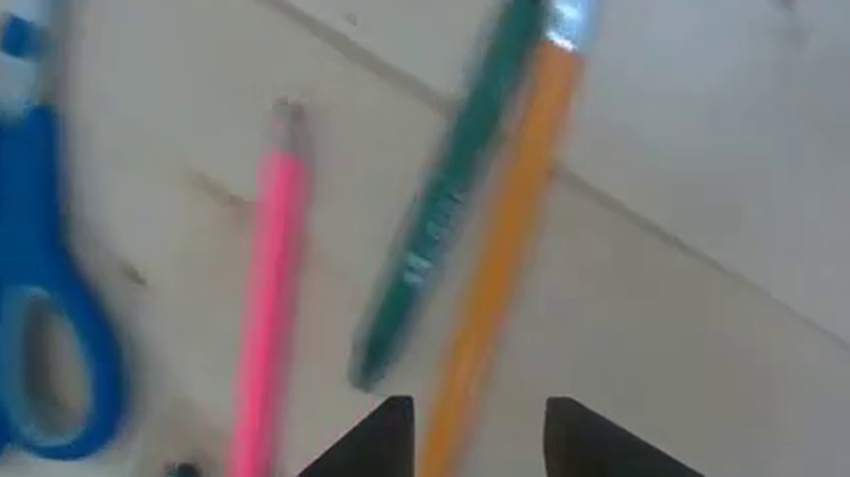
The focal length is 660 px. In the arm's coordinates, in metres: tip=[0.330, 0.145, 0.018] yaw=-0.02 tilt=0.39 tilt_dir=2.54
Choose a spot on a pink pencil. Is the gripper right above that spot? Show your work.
Pink pencil: at (260, 329)
Where the gripper would land: (518, 380)
Gap right in the image ≈ -0.060 m
Gap up in the image ≈ 0.008 m
Image right, in the arm's axes = (cos(yaw), sin(yaw)) = (cos(-0.02), sin(-0.02)) = (1.000, -0.020)
Image up, in the arm's axes = (-sin(yaw), cos(yaw)) = (0.020, 1.000)
Move = gap right × image right + gap up × image up = -0.060 × (1.000, -0.020) + 0.008 × (0.020, 1.000) = (-0.060, 0.009) m
New position = tip + move = (0.330, 0.145) + (-0.060, 0.009) = (0.270, 0.154) m
Distance to move = √((-0.060)² + 0.009²) = 0.061 m
Lined up (within 0.02 m)? 0.061 ≥ 0.02, so no
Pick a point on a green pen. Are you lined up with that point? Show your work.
Green pen: at (444, 216)
Where the gripper would land: (518, 380)
Gap right in the image ≈ -0.017 m
Gap up in the image ≈ 0.035 m
Image right, in the arm's axes = (cos(yaw), sin(yaw)) = (cos(-0.02), sin(-0.02)) = (1.000, -0.020)
Image up, in the arm's axes = (-sin(yaw), cos(yaw)) = (0.020, 1.000)
Move = gap right × image right + gap up × image up = -0.017 × (1.000, -0.020) + 0.035 × (0.020, 1.000) = (-0.016, 0.035) m
New position = tip + move = (0.330, 0.145) + (-0.016, 0.035) = (0.314, 0.180) m
Distance to move = √((-0.016)² + 0.035²) = 0.038 m
Lined up (within 0.02 m)? 0.038 ≥ 0.02, so no
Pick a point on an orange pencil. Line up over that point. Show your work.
Orange pencil: at (492, 286)
Where the gripper would land: (518, 380)
Gap right in the image ≈ -0.005 m
Gap up in the image ≈ 0.020 m
Image right, in the arm's axes = (cos(yaw), sin(yaw)) = (cos(-0.02), sin(-0.02)) = (1.000, -0.020)
Image up, in the arm's axes = (-sin(yaw), cos(yaw)) = (0.020, 1.000)
Move = gap right × image right + gap up × image up = -0.005 × (1.000, -0.020) + 0.020 × (0.020, 1.000) = (-0.005, 0.020) m
New position = tip + move = (0.330, 0.145) + (-0.005, 0.020) = (0.325, 0.165) m
Distance to move = √((-0.005)² + 0.020²) = 0.021 m
Lined up before the move (within 0.02 m)? 0.021 ≥ 0.02, so no
